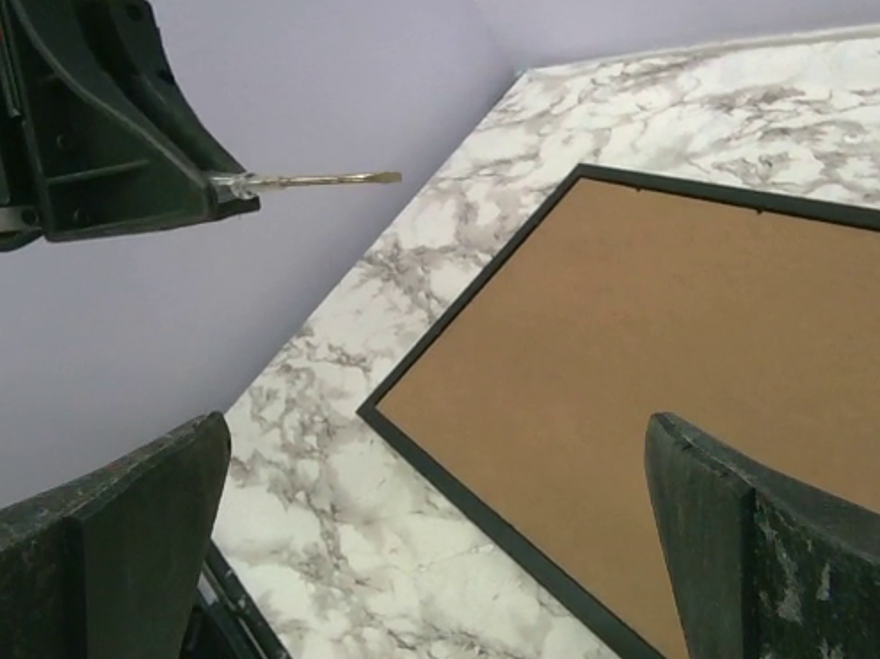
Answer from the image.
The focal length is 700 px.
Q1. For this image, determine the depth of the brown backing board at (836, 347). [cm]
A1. 42.6 cm

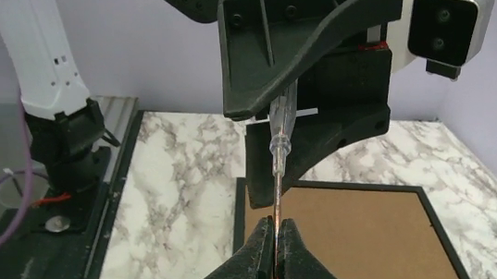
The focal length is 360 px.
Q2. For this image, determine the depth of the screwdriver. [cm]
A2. 17.8 cm

